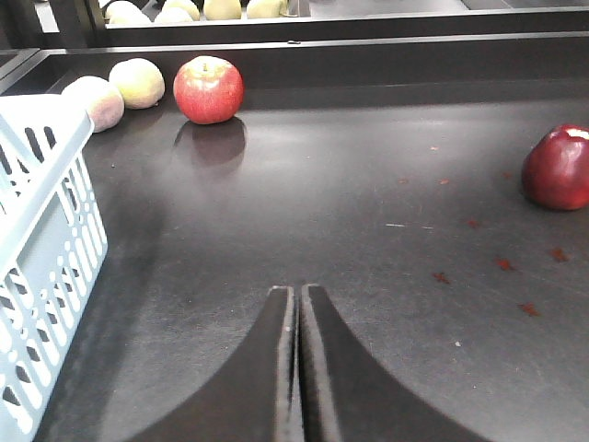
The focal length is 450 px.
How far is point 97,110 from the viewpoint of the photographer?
2.127 ft

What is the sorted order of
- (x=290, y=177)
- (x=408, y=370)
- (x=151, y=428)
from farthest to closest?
(x=290, y=177) → (x=408, y=370) → (x=151, y=428)

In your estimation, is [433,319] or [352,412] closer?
[352,412]

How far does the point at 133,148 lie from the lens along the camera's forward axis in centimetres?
64.7

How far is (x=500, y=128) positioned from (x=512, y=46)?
0.185m

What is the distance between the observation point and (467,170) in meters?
0.570

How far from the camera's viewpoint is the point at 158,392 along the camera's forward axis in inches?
13.56

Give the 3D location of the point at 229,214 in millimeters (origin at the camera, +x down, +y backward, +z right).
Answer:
(8, -519, -71)

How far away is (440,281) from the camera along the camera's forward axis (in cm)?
42.4

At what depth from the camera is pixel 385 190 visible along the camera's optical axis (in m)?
0.545

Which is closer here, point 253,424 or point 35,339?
point 253,424

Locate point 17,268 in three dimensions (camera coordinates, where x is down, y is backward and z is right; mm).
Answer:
(38, -288, -171)

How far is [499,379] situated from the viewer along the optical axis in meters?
0.343

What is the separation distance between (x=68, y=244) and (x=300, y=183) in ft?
0.905

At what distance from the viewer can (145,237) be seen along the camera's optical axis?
1.615ft

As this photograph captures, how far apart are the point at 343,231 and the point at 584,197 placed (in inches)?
9.70

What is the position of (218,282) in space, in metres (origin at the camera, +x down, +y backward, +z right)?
(0.071, -0.434, -0.070)

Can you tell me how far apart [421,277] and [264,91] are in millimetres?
478

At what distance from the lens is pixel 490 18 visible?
82.7 centimetres

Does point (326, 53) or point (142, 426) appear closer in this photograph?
point (142, 426)

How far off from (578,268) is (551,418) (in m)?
0.168

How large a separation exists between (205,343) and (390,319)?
0.513 feet

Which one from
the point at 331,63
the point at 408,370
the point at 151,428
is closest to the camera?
the point at 151,428
